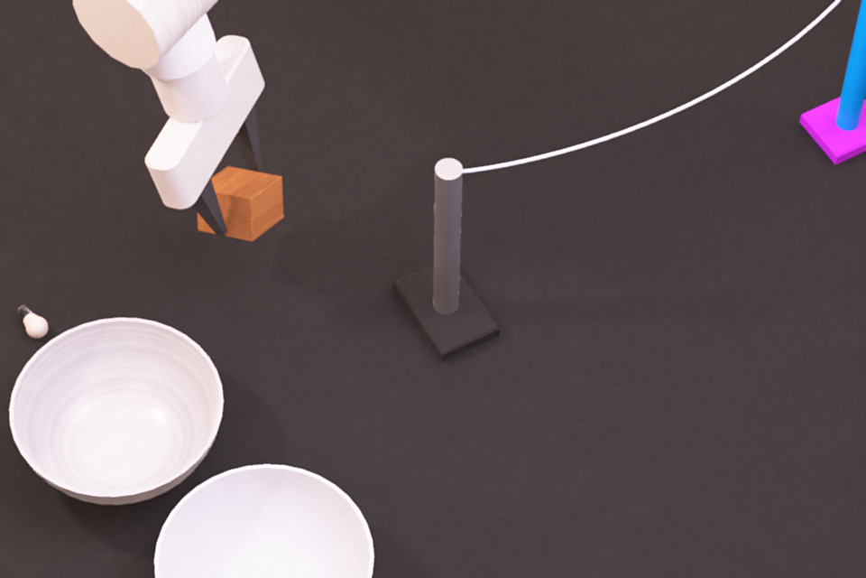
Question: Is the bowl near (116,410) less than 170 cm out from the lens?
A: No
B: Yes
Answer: A

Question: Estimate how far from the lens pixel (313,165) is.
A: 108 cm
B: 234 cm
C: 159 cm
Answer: B

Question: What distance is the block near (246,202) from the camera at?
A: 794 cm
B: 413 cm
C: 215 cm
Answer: C

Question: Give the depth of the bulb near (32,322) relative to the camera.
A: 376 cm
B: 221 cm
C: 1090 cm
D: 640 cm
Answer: B

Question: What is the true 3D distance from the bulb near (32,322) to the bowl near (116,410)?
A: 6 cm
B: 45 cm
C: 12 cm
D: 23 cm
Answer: C

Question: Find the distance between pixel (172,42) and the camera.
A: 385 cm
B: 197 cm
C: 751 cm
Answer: B

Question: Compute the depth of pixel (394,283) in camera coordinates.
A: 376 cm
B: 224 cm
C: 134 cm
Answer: B

